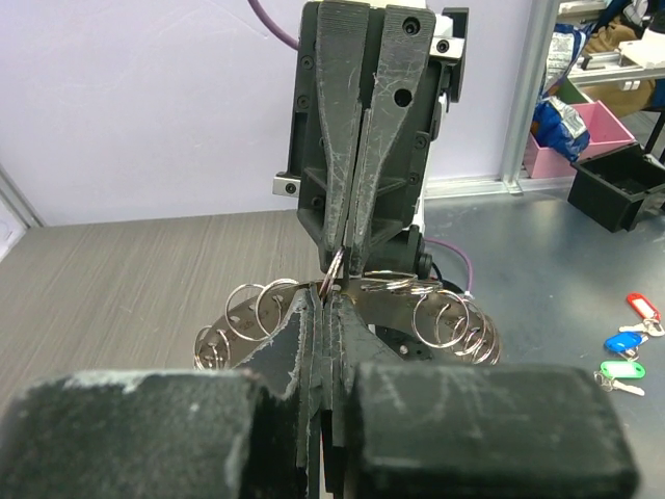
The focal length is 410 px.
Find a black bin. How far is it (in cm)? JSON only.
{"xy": [613, 202], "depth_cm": 63.6}
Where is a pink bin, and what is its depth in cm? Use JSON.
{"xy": [543, 163], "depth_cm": 76.5}
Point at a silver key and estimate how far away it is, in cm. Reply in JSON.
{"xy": [617, 385], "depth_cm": 48.2}
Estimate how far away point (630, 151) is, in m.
0.704
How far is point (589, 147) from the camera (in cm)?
73.1
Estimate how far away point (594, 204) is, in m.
0.674
